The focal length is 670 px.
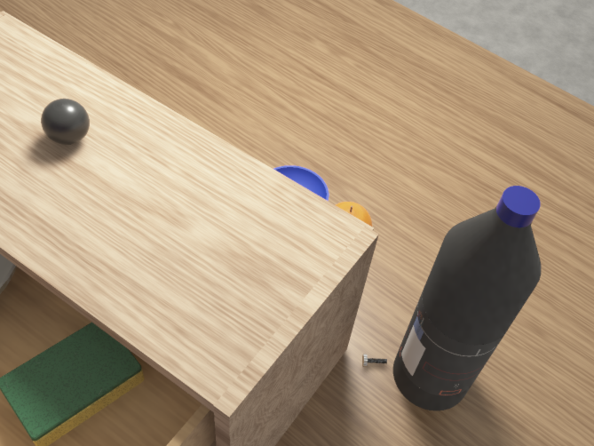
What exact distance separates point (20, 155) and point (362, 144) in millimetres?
504

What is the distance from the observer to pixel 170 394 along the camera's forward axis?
59.9 centimetres

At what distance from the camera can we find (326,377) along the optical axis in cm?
75.0

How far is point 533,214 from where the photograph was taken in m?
0.510

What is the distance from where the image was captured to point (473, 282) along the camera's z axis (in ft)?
1.809

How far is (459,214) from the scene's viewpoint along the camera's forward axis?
0.912 m

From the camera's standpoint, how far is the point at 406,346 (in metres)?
0.699

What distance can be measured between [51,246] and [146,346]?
12.8cm

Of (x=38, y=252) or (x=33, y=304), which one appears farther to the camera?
(x=33, y=304)

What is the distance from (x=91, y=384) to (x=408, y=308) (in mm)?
396

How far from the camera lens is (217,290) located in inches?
21.70

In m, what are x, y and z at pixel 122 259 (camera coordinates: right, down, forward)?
(-0.146, 0.031, 0.563)

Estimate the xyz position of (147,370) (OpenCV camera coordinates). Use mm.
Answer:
(-136, 134, 612)

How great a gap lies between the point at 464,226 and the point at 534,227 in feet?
1.261

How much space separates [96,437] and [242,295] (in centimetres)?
17.7

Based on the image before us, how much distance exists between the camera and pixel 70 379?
0.572 meters

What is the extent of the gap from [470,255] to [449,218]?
14.35 inches

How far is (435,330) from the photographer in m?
0.624

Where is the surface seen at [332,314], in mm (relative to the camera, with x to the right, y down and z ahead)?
(32, 83, 605)
